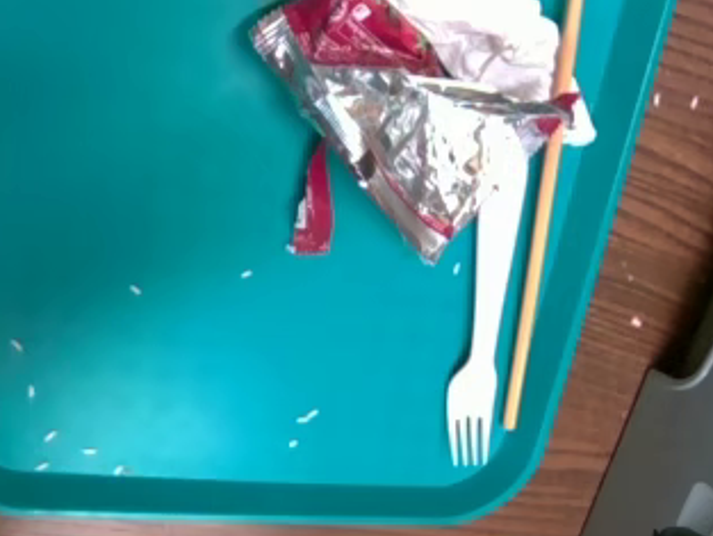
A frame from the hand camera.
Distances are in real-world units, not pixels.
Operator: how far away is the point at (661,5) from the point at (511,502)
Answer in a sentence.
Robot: The point at (511,502) and the point at (661,5) sit about 26.2 centimeters from each other.
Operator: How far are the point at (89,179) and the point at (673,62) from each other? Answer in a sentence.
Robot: The distance of the point at (89,179) from the point at (673,62) is about 27.0 centimeters.
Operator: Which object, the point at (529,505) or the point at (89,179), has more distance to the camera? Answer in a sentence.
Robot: Comparing the point at (89,179) and the point at (529,505), the more distant object is the point at (529,505).
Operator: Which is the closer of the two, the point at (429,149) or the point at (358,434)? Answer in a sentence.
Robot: Between the point at (429,149) and the point at (358,434), the one more in the foreground is the point at (429,149).
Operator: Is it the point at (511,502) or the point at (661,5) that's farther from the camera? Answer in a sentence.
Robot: As for the point at (511,502) and the point at (661,5), the farther away is the point at (511,502).
